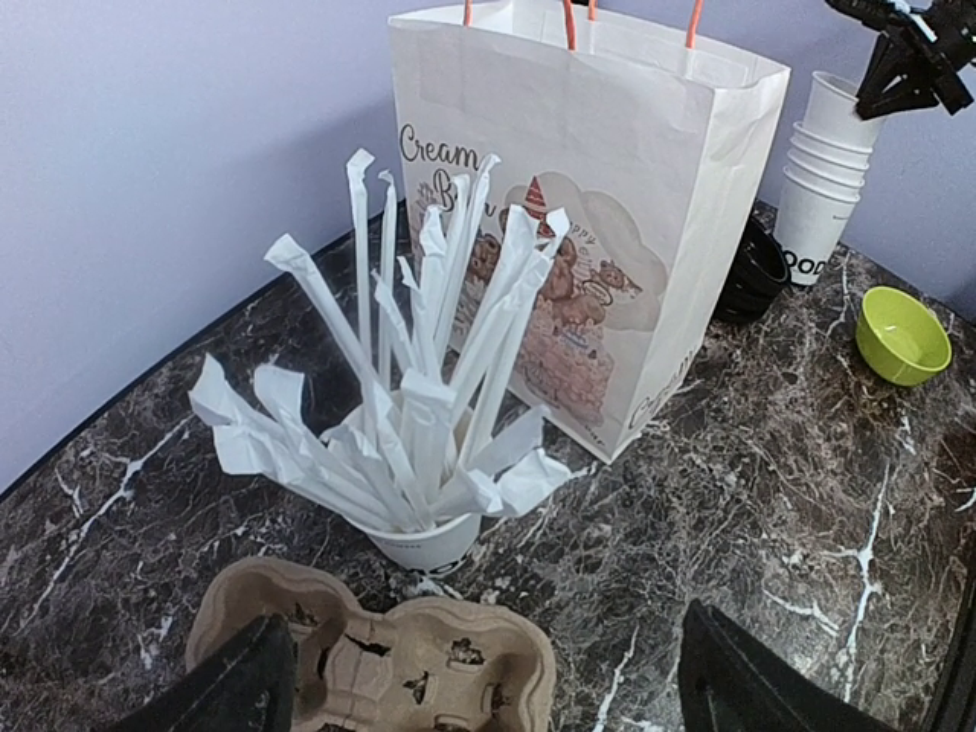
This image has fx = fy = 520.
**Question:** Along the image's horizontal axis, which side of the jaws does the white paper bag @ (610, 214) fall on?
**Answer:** right

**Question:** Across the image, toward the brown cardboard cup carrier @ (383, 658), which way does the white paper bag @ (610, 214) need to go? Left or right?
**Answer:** left

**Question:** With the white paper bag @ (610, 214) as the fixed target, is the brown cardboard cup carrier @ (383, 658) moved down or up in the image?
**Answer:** up

